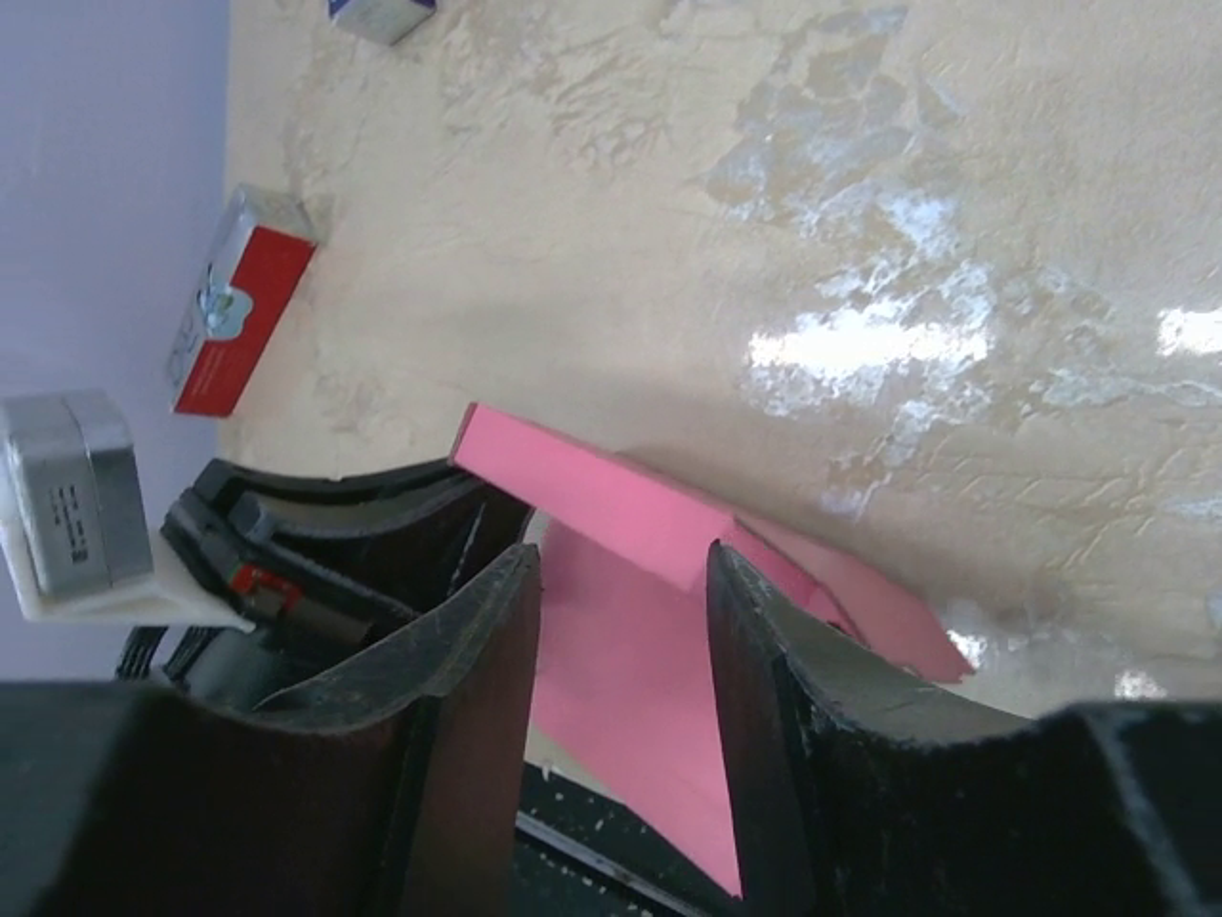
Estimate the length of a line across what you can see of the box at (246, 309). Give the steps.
True size ~ 5.7 cm
Endpoints: (197, 286), (275, 322)
Size in pixels = sqrt((275 - 197)**2 + (322 - 286)**2) = 86 px
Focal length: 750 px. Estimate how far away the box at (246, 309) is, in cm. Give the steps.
Depth = focal length * true size / size in pixels = 750 * 5.7 / 86 = 49.7 cm
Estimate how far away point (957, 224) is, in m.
0.240
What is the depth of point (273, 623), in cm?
20.9
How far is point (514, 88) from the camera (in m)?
0.378
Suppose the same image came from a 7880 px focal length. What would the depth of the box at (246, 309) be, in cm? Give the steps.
Depth = focal length * true size / size in pixels = 7880 * 5.7 / 86 = 522.3 cm
